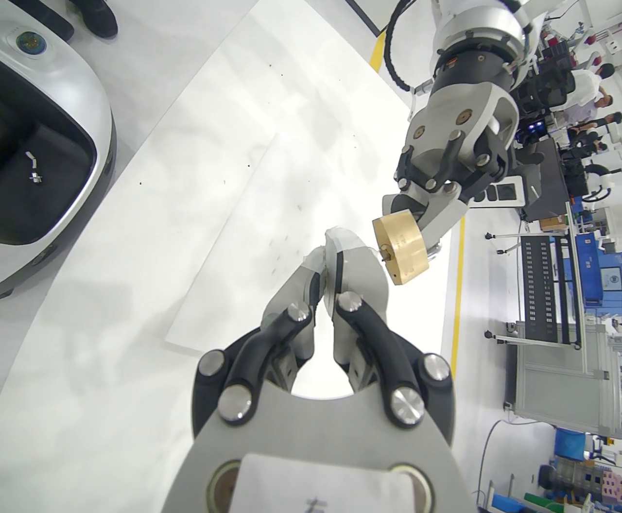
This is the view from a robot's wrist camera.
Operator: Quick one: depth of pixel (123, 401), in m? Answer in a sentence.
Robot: The estimated depth of pixel (123, 401) from the camera is 0.197 metres.
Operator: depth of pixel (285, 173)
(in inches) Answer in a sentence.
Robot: Pixel (285, 173) is at a depth of 13.2 inches.
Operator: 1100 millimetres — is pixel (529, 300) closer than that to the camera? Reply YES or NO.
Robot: NO
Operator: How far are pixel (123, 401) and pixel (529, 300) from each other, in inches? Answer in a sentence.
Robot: The segment joining pixel (123, 401) and pixel (529, 300) has a length of 111.5 inches.
